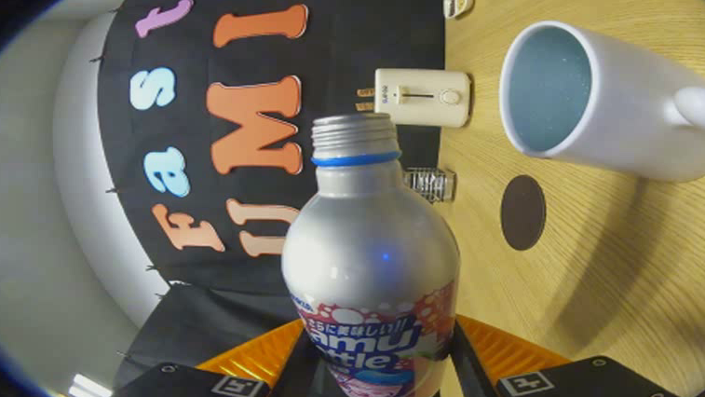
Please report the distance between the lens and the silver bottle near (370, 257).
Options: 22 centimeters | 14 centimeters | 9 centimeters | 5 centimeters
9 centimeters
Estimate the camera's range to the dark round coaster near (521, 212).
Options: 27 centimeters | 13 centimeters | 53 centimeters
27 centimeters
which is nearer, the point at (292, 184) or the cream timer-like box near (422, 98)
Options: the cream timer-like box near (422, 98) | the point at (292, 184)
the cream timer-like box near (422, 98)
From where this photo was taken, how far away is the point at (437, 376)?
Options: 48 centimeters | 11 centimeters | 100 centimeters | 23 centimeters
11 centimeters
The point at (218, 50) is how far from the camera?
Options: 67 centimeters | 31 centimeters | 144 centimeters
67 centimeters
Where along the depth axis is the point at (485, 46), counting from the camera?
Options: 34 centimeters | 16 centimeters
34 centimeters
